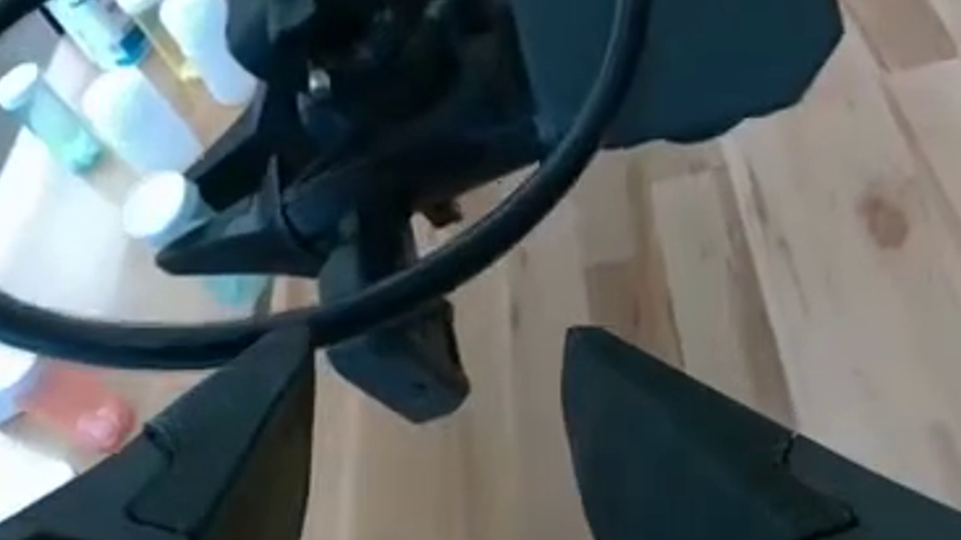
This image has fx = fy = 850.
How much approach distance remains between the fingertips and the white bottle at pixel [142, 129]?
29.3 centimeters more.
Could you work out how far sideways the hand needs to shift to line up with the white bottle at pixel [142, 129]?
Roughly 12.2 centimeters to the left for the white bottle at pixel [142, 129].
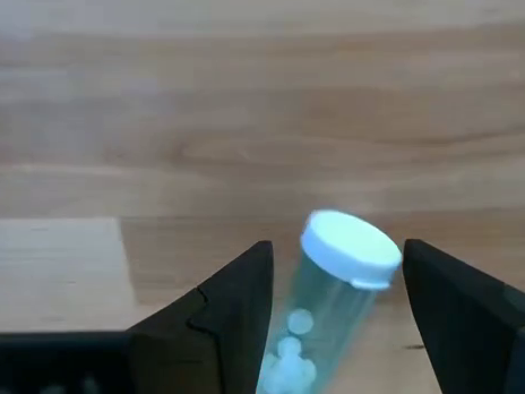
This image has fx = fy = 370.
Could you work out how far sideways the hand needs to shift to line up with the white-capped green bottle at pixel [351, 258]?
Roughly 0.1 centimeters to the right for the white-capped green bottle at pixel [351, 258].
